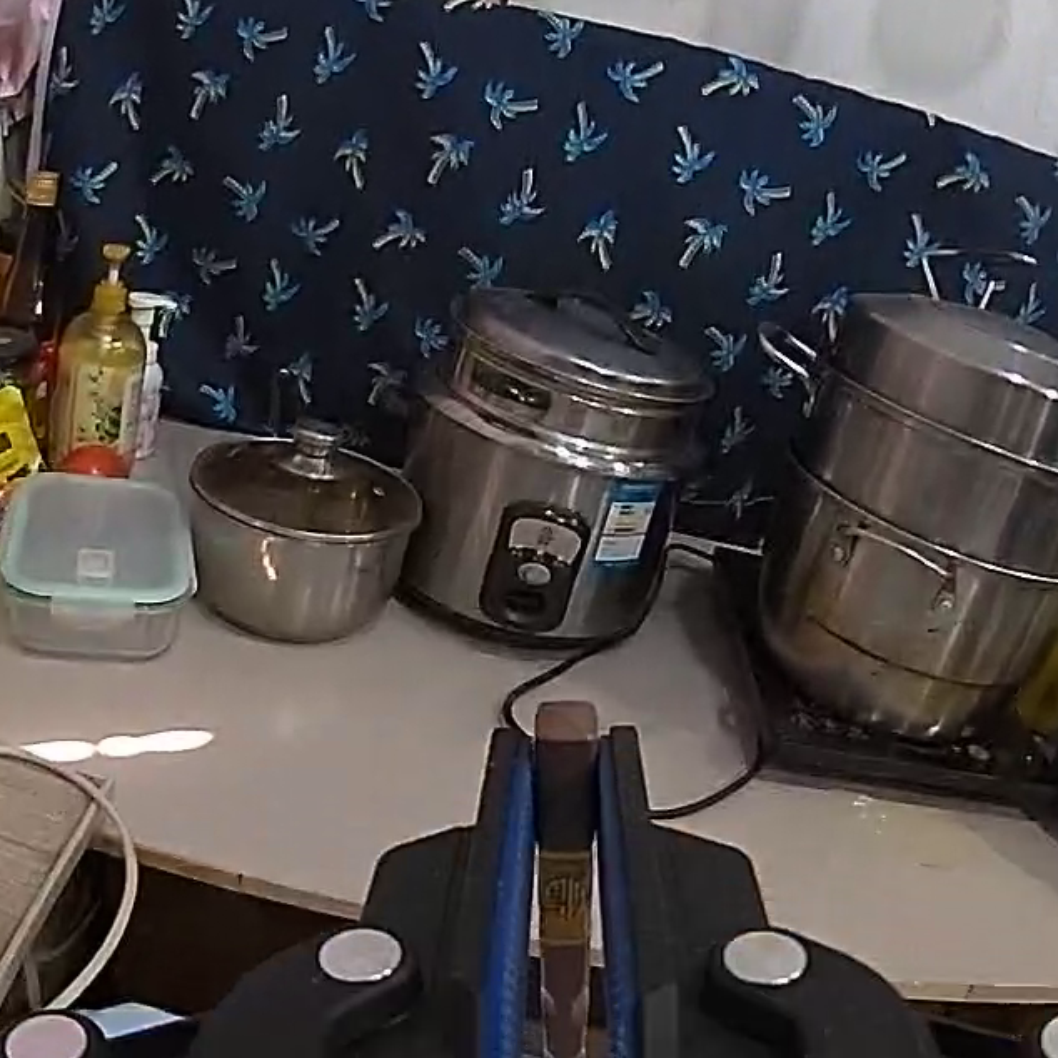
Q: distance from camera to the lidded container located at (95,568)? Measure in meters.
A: Approximately 0.672 meters.
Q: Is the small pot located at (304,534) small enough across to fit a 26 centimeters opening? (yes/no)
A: Yes.
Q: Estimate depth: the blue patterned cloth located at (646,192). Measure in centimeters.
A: Approximately 98.6 centimeters.
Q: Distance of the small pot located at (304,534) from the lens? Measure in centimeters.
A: Approximately 74.2 centimeters.
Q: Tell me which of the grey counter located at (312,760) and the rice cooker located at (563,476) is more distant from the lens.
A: The rice cooker.
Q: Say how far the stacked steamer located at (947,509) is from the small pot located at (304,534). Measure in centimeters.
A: Approximately 47.4 centimeters.
